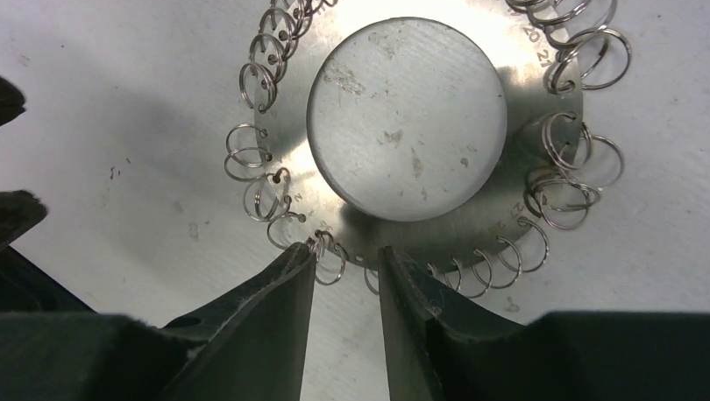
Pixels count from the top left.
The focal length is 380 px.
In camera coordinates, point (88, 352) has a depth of 32mm.
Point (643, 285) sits 156mm from the camera.
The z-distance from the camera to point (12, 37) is 218mm.
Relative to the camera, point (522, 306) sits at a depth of 173mm.
